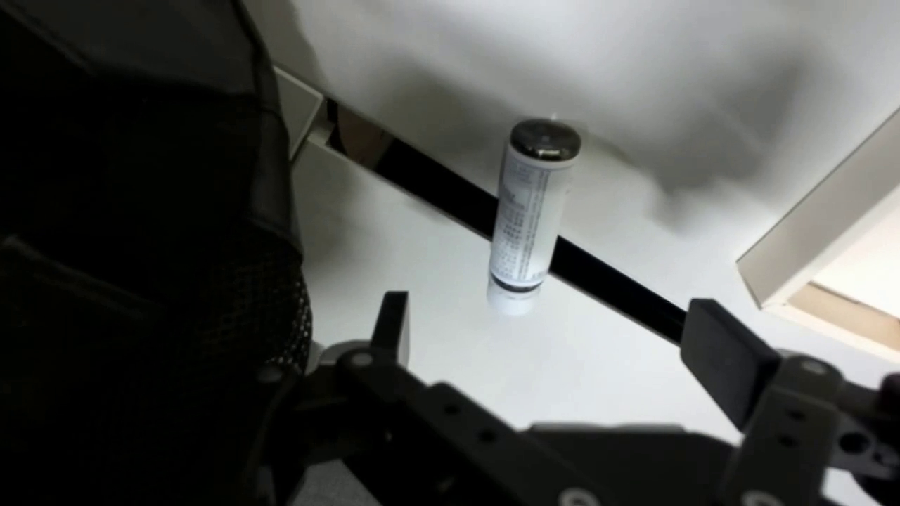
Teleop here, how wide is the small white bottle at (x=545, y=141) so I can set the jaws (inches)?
0.9 in.
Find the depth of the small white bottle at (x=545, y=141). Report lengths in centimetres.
17.2 cm.
